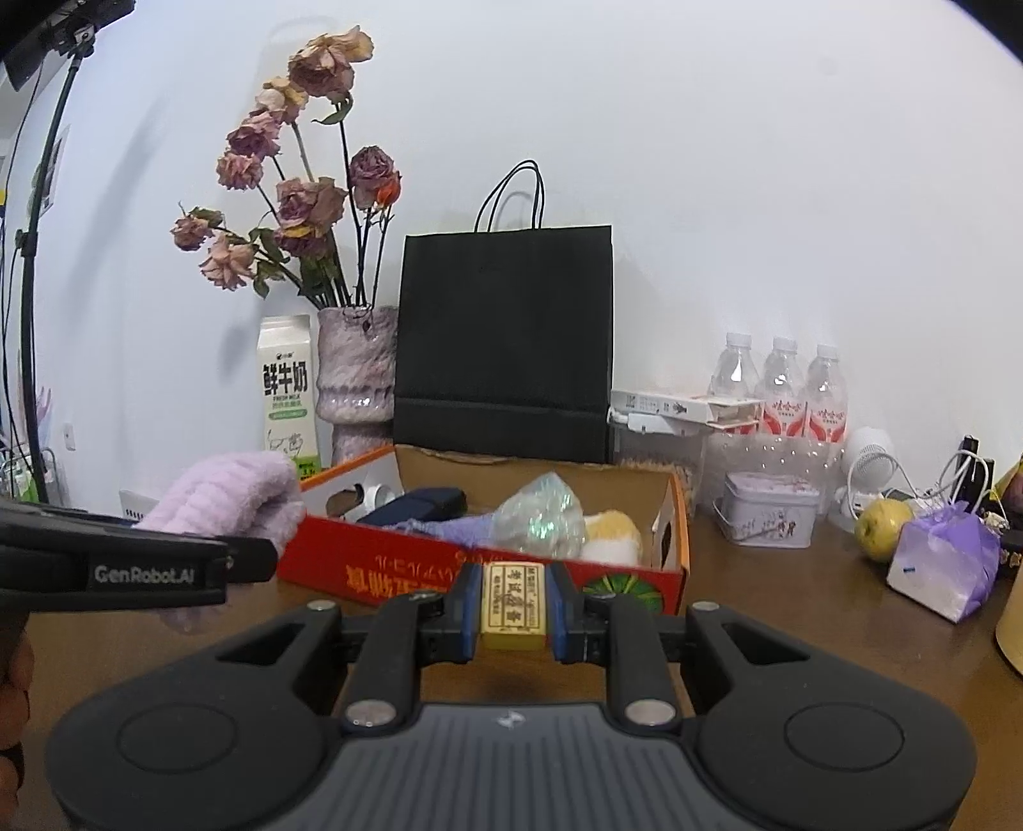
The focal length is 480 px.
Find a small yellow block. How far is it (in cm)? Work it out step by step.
Pixel: (515, 605)
Opposite edges: (481, 605), (546, 607)
Size in pixels = √((546 − 481)² + (607 − 605)²) = 65 px
Real size ≈ 1.5 cm
Depth = focal length × real size / size in pixels = 480 × 1.5 / 65 = 11.1 cm
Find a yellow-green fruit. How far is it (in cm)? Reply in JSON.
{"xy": [885, 521], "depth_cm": 37.0}
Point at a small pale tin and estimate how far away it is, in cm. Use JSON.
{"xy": [767, 511], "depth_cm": 44.1}
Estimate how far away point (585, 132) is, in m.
0.513
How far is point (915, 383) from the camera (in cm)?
46.6
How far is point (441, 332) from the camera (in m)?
0.521
